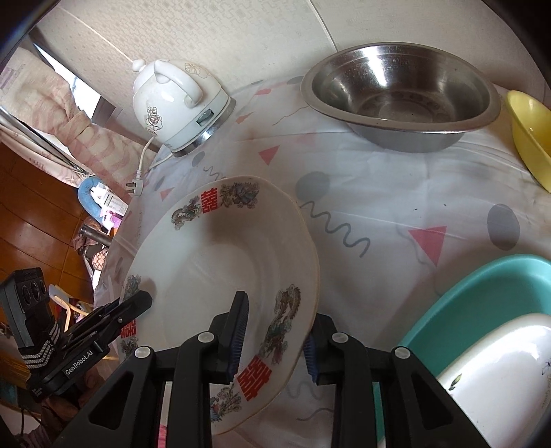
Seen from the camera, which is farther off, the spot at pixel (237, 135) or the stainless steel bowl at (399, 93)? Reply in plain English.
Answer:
The spot at pixel (237, 135) is the more distant one.
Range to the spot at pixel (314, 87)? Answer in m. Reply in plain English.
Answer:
About 0.147 metres.
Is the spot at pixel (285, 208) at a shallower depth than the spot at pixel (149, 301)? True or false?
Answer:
True.
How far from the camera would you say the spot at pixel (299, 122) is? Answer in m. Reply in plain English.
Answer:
About 0.208 metres from the camera.
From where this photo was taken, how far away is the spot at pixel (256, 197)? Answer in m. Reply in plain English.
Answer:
It's 0.153 metres away.
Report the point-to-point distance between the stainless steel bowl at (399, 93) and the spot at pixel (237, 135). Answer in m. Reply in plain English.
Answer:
That's roughly 0.211 metres.
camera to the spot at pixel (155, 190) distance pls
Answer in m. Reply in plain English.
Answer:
About 0.332 metres from the camera.
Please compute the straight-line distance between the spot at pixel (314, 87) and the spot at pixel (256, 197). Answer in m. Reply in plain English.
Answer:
About 0.114 metres, straight-line.
